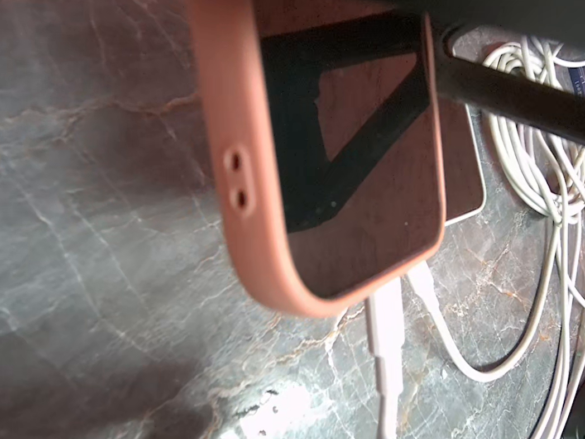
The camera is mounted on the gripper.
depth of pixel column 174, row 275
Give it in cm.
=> Close to 12.3 centimetres.
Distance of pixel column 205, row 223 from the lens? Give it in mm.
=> Roughly 130 millimetres.
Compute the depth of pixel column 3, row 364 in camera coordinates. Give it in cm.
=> Its depth is about 9.8 centimetres.
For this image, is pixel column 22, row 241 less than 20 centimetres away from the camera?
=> yes
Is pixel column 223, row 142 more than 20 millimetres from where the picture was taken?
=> yes
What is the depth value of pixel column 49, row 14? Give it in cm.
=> About 11.9 centimetres from the camera.
